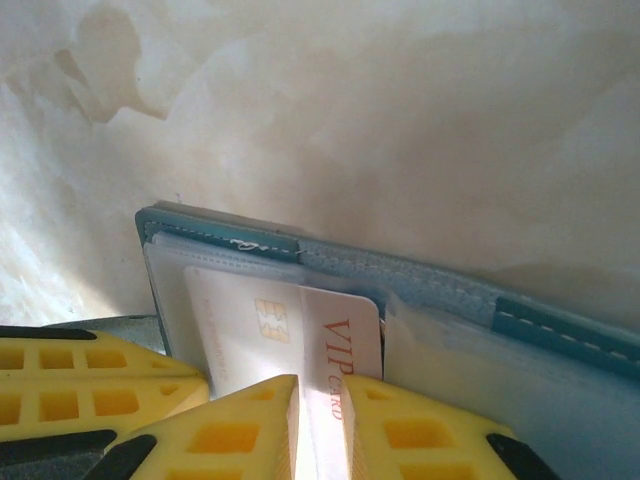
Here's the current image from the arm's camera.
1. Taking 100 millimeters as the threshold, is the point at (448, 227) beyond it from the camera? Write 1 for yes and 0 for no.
0
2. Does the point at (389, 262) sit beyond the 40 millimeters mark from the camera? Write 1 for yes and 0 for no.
1
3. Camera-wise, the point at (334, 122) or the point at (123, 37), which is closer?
That's the point at (334, 122).
